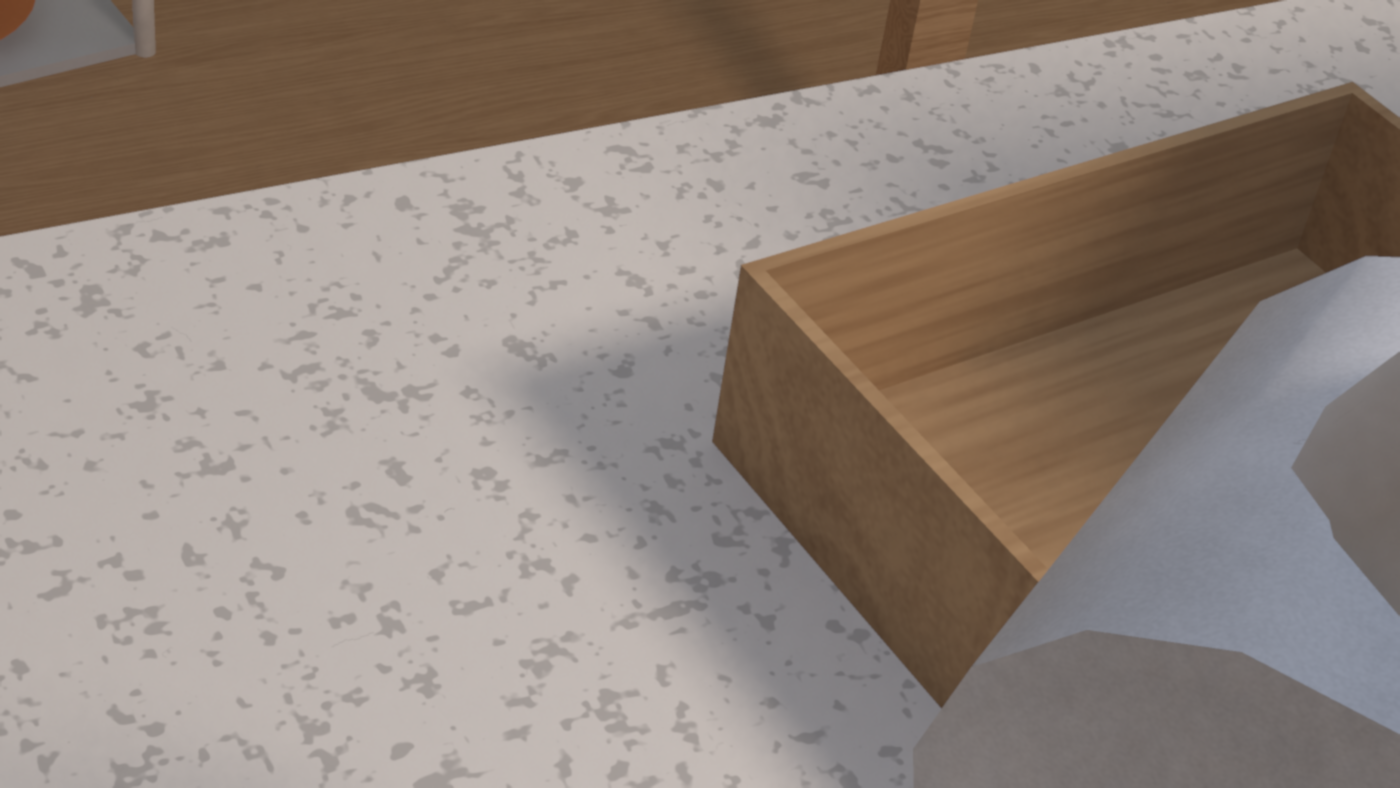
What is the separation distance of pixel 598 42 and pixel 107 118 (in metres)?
0.501

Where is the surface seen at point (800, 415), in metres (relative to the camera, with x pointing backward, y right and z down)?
(-0.586, 0.024, 0.005)

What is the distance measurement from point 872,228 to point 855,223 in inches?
3.98

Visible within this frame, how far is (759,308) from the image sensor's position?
1.930 ft

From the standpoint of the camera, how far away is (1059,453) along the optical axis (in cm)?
63.7

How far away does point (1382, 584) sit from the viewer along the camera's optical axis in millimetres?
301

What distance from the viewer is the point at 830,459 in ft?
1.901

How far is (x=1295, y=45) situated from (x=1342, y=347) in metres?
0.491

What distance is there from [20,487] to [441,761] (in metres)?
0.133

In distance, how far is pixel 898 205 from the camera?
718mm

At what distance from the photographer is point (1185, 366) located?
671 millimetres

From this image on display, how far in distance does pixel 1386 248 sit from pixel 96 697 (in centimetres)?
38.0

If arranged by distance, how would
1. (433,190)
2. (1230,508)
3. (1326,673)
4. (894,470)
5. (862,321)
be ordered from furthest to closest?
(433,190), (862,321), (894,470), (1230,508), (1326,673)

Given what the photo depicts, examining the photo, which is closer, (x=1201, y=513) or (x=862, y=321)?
(x=1201, y=513)

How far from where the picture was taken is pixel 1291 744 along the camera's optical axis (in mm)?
294

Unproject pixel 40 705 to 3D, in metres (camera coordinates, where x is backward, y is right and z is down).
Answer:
(-0.537, -0.147, 0.070)

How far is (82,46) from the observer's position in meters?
2.309

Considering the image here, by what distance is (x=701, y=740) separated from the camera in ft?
1.810

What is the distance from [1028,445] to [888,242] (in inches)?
2.81

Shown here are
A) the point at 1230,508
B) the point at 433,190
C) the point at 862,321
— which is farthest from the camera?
the point at 433,190

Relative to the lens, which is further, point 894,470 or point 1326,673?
point 894,470

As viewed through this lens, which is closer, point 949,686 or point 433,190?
point 949,686

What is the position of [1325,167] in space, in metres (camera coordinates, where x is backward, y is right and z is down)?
(-0.700, 0.182, -0.066)
